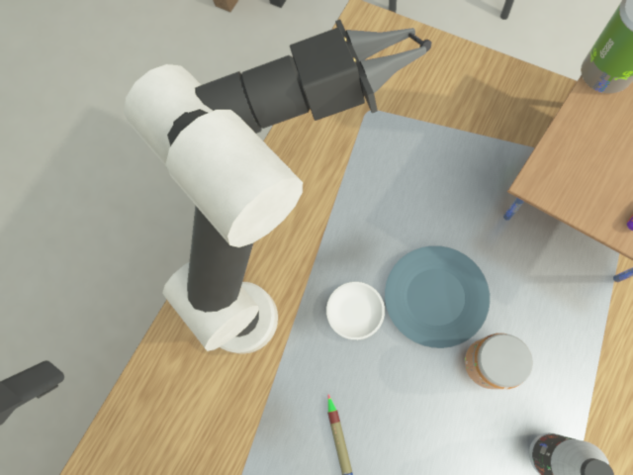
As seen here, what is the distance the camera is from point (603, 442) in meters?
0.688

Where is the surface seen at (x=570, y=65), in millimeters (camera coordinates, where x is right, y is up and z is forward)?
(827, 559, 1670)

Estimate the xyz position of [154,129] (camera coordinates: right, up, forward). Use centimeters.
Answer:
(-15.0, 10.0, 47.4)

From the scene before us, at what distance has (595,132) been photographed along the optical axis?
659 millimetres

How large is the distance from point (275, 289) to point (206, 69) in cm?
127.0

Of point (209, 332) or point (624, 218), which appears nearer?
point (209, 332)

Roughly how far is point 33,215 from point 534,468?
1.677m

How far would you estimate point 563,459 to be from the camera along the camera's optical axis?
58.5 cm

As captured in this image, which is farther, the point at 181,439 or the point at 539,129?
the point at 539,129

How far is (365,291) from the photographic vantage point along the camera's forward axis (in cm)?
77.0

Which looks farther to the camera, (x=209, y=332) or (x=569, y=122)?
(x=569, y=122)

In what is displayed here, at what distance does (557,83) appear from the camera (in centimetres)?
84.1

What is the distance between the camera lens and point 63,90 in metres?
1.862

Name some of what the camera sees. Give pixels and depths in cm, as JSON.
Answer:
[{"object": "plate", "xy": [437, 297], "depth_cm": 76.1}, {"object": "marker", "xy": [338, 438], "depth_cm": 71.1}, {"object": "jar", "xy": [498, 361], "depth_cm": 63.6}, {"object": "bowl", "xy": [355, 311], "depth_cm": 76.8}]

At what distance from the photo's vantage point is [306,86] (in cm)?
46.2

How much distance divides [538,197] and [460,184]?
0.177 m

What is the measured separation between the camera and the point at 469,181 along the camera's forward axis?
2.655 feet

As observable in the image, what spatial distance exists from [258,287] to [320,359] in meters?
0.141
